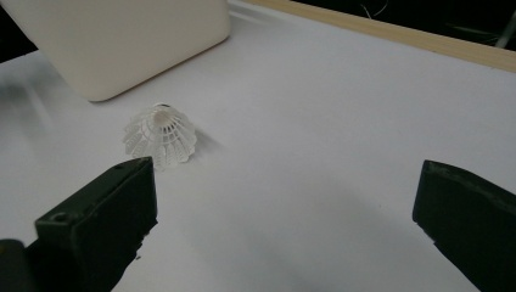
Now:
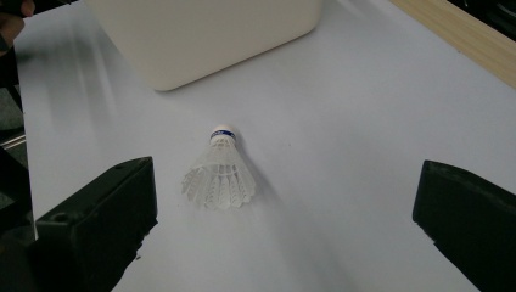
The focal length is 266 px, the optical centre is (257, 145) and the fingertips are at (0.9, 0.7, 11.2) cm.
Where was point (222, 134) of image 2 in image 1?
[160, 107]
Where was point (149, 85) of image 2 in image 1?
[83, 96]
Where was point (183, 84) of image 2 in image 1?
[117, 93]
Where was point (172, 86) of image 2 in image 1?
[107, 96]
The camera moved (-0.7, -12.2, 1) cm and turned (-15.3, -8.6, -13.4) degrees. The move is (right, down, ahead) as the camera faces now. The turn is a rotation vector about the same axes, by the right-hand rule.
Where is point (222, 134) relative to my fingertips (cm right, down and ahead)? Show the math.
Same point in image 1: (160, 107)
Lens distortion: small
With the camera's turn undone = (160, 107) rotated by (15.3, 8.6, 13.4) degrees = (217, 15)
Disparity in y = 15 - 134 = -119 px
Pixels from centre = 15 - 145 = -130 px
Depth = (focal length * move down - pixels from centre * move ahead) / disparity = (266 * (-12.2) - (-130) * 1) / (-119) = (-3245.2 - (-130)) / (-119) = -3115.2 / (-119) = 26.2 cm
Right of the camera = (x - centre x) * depth / focal length = (222 - 257) * 26.2 / 266 = -3.4 cm
Down from the camera = (y - centre y) * depth / focal length = (134 - 145) * 26.2 / 266 = -1.1 cm
From the fingertips = (right, down, depth) - fingertips = (-3.4, -1.1, 26.2) - (0.9, 0.7, 11.2) = (-4.3, -1.8, 15.0) cm
Is that point where the fingertips would close? no
